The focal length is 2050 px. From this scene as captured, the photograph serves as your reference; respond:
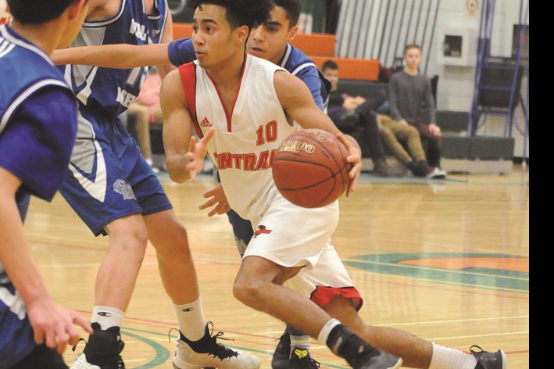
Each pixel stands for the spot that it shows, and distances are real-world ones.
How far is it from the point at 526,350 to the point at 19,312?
208 inches

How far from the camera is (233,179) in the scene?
26.3 feet

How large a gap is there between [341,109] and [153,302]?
1680cm

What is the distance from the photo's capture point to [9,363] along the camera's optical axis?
4.44 m

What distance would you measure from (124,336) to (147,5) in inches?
67.7

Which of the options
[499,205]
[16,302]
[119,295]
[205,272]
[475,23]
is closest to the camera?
[16,302]

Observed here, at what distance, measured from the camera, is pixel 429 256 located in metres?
15.3

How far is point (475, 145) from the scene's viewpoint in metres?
32.0

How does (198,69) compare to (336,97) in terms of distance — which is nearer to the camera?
(198,69)

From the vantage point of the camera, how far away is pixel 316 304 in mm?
7357

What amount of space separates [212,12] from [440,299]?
14.6 feet

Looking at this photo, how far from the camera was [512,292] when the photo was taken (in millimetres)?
12428

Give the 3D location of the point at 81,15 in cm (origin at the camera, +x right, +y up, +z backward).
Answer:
(-44, 38, -461)

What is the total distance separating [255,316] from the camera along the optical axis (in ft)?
35.6

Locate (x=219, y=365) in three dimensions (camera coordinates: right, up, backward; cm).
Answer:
(-24, -75, -846)

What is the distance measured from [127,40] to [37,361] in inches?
153

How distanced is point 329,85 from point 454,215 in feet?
36.2

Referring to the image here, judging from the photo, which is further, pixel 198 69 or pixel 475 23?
pixel 475 23

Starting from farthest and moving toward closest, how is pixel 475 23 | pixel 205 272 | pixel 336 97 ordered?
1. pixel 475 23
2. pixel 336 97
3. pixel 205 272

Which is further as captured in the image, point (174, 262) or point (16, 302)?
point (174, 262)

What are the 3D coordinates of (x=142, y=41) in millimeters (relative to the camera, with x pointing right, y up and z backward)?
(-556, 589, -8452)

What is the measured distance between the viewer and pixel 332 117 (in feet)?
90.1

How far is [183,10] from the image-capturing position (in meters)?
29.1
